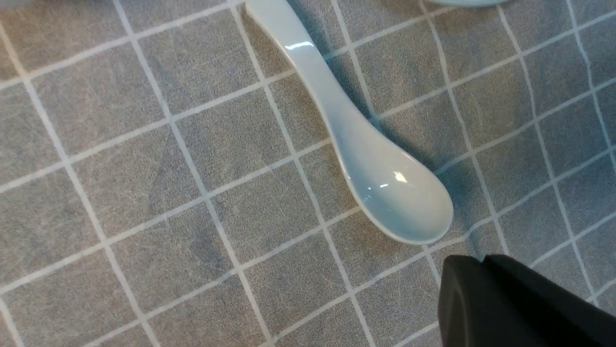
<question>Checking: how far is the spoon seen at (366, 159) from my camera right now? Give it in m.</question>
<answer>0.222</answer>
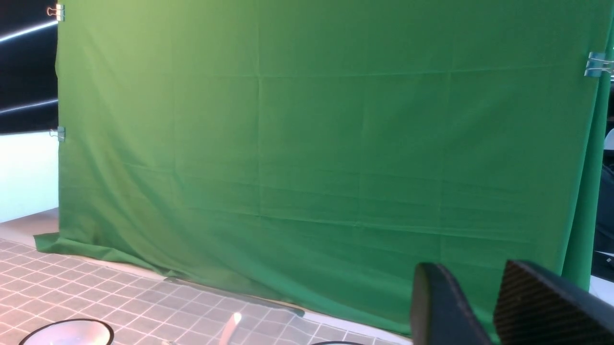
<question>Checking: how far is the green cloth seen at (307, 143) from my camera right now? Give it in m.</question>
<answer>0.762</answer>
